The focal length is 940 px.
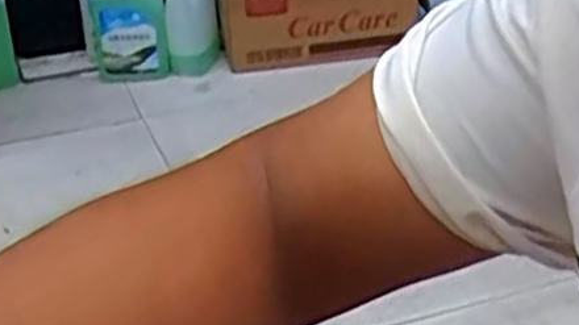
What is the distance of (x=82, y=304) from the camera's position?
0.945 ft

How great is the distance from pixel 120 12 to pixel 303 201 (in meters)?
1.544

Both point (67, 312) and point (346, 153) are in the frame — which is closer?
point (67, 312)

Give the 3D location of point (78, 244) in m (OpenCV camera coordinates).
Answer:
(-0.070, 0.027, 0.319)

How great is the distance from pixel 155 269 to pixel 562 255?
0.140 meters

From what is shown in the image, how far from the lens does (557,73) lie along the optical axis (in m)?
0.290

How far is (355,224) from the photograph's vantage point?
0.345 meters

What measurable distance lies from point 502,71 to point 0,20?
1.600m

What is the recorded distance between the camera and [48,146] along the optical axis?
174.2cm

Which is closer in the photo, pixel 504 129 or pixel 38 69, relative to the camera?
pixel 504 129

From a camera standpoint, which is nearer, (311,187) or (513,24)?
(513,24)

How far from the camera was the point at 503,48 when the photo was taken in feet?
1.002

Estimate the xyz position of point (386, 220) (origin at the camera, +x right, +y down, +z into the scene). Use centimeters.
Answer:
(3.5, 2.1, 34.5)

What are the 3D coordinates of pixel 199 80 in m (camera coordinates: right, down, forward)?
(-0.179, -0.162, 1.876)

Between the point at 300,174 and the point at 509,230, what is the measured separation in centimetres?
7.8

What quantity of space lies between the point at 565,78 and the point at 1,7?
5.299ft

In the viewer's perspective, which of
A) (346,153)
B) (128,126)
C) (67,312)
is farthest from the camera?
(128,126)

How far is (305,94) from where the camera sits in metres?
1.943

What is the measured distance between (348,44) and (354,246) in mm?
1620

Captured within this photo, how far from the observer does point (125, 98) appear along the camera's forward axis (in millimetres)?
1808

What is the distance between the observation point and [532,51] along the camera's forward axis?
29.5cm

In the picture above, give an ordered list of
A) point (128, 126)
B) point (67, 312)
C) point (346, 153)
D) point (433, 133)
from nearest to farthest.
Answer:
point (67, 312) → point (433, 133) → point (346, 153) → point (128, 126)

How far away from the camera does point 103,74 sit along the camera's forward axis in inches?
74.16
